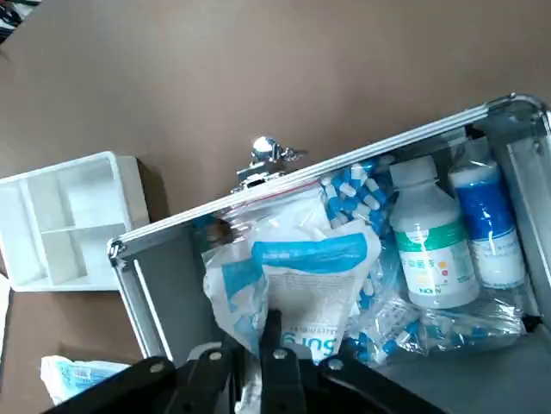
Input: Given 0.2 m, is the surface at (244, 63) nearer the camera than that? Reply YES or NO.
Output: NO
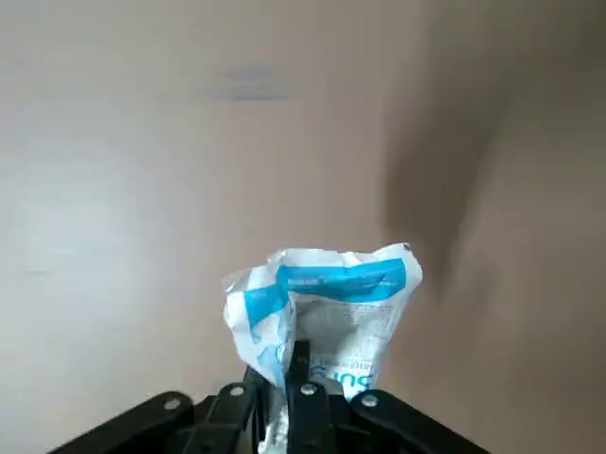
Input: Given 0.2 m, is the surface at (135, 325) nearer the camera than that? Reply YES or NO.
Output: NO
